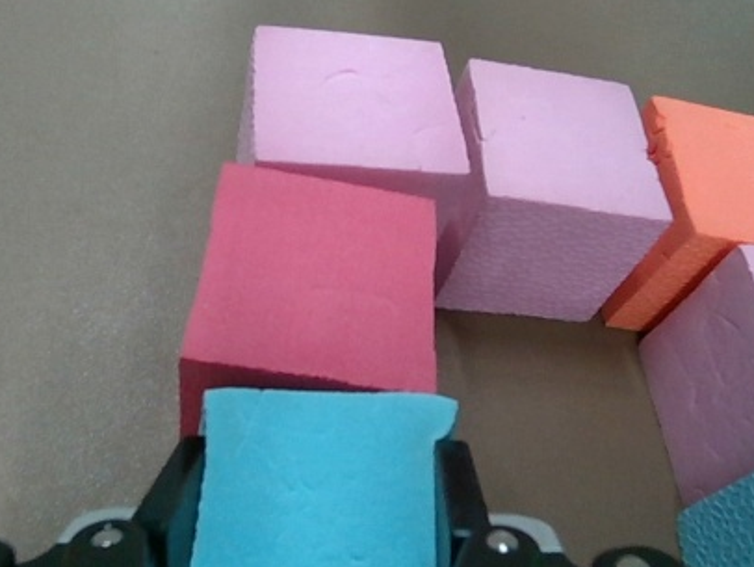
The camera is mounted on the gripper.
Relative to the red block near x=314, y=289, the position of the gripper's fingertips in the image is lower.
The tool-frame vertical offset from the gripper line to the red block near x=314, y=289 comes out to 46 millimeters up.
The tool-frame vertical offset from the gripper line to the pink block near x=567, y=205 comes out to 64 millimeters up.
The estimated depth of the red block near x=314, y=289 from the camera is 174 millimeters.
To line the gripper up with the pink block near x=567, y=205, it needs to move 68 millimeters to the right.
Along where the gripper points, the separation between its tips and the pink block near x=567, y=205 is 51 millimeters.
